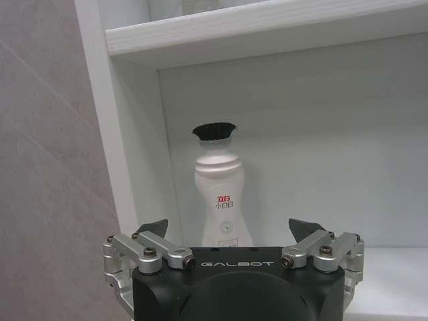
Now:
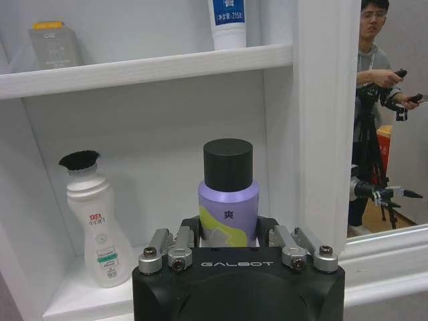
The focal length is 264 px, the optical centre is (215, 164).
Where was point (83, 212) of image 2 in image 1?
[212, 192]
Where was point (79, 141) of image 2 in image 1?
[205, 118]
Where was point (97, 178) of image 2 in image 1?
[231, 154]
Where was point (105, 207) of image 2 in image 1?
[236, 190]
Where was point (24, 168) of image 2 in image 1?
[153, 138]
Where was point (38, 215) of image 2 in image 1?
[159, 192]
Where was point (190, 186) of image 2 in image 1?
[325, 183]
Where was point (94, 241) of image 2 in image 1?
[217, 229]
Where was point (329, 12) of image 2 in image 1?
out of view
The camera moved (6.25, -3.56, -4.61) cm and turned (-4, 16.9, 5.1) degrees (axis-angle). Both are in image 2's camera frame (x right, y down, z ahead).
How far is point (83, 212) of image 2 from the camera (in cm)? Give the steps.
Same point in image 1: (212, 192)
Lens distortion: small
With the camera's turn undone = (212, 192) rotated by (4, -16.9, -5.1) degrees = (134, 178)
Parallax in x = 134 - 83 = 51 px
Pixels from centre = 134 - 215 = -81 px
Depth = (focal length · move right - pixels from centre · move ahead) / parallax = (264 · 6.25 - (-81) · (-4.61)) / 51 = (1650 - 373.41) / 51 = 1276.59 / 51 = 25.0 cm
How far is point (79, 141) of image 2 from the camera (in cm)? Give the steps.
Same point in image 1: (205, 118)
Lens distortion: small
With the camera's turn undone = (205, 118) rotated by (4, -16.9, -5.1) degrees = (118, 100)
Parallax in y = 100 - 141 = -41 px
Pixels from centre = 100 - 164 = -64 px
Depth = (focal length · move down - pixels from centre · move ahead) / parallax = (264 · (-3.56) - (-64) · (-4.61)) / (-41) = (-939.84 - 295.04) / (-41) = -1234.88 / (-41) = 30.1 cm
